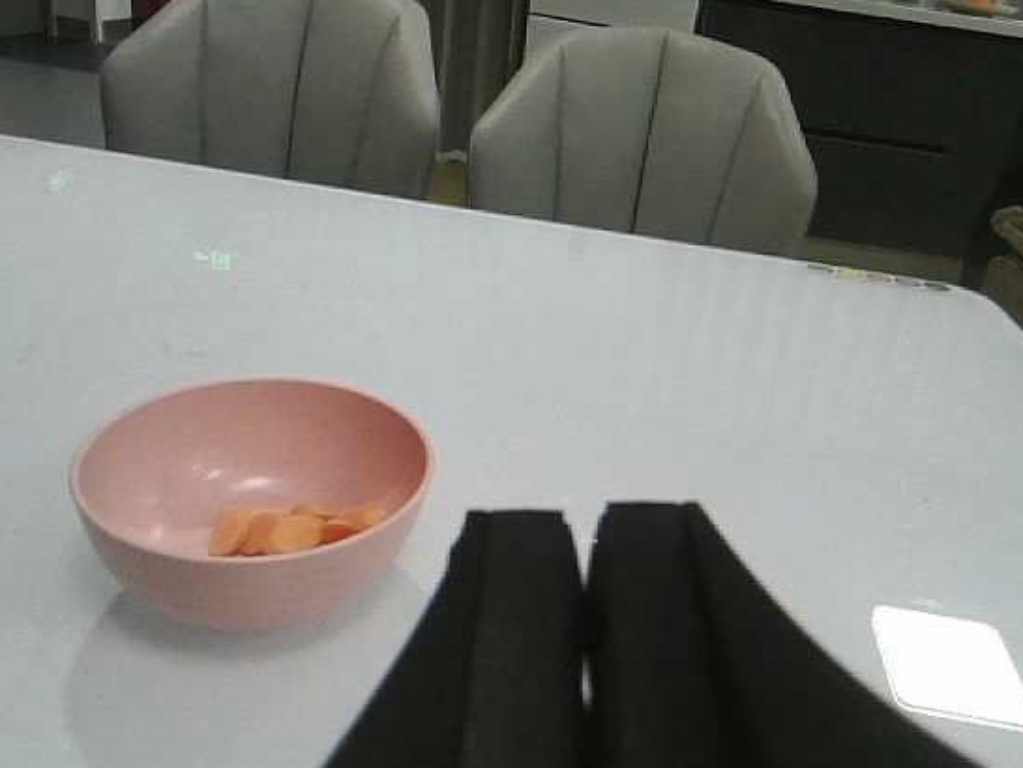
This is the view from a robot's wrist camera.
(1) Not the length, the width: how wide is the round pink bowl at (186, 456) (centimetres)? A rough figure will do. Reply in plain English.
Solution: To fit around the round pink bowl at (186, 456), the fingers should spread 13 cm.
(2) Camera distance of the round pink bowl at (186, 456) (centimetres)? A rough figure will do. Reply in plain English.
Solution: The round pink bowl at (186, 456) is at a depth of 40 cm.
